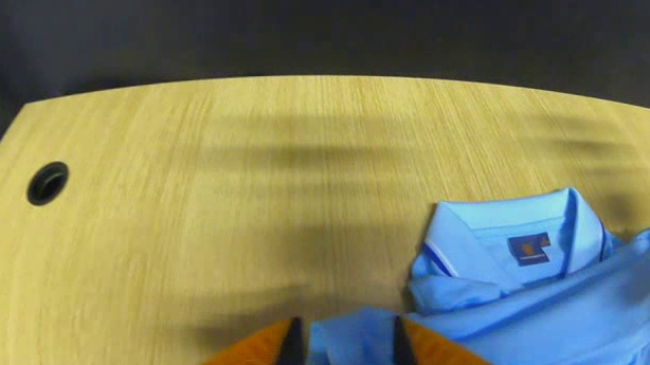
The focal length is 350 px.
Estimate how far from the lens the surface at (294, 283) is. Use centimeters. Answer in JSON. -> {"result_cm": 21.0}
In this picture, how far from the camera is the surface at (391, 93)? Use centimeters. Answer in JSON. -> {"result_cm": 32.6}
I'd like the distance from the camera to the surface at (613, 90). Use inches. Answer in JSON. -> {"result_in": 13.1}
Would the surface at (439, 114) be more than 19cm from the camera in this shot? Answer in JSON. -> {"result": true}
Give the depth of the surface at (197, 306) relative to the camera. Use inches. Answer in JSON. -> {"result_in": 7.8}
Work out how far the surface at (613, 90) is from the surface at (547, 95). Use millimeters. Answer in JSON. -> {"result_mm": 134}
